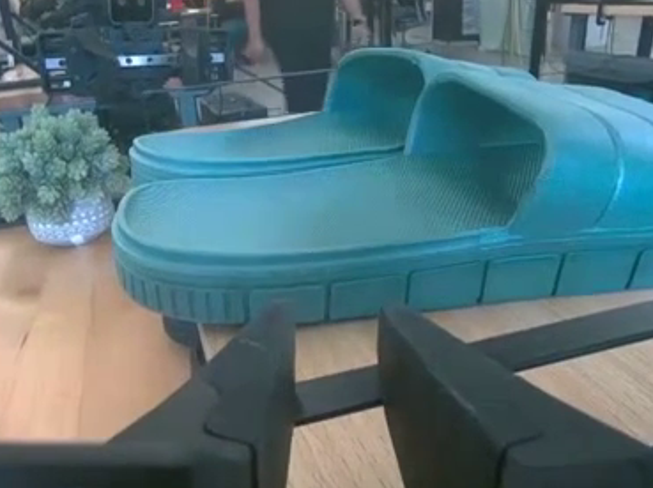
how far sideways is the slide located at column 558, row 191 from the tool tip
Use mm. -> I'd say 74 mm to the right.
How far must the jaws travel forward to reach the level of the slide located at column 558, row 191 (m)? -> Around 0.073 m to go.
